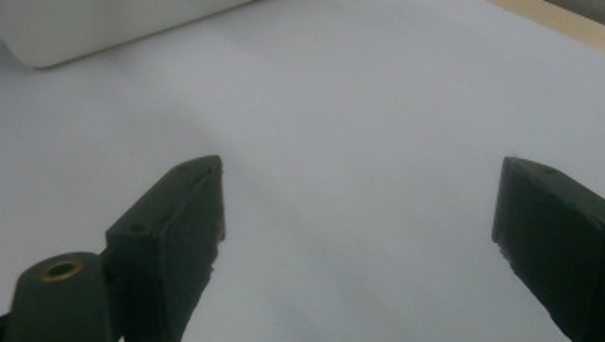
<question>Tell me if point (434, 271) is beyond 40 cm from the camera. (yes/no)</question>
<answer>no</answer>
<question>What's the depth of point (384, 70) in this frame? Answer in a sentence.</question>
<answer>The estimated depth of point (384, 70) from the camera is 30.7 cm.</answer>
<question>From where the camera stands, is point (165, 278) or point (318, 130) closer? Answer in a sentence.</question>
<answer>When point (165, 278) and point (318, 130) are compared by distance to the camera, the closer is point (165, 278).</answer>
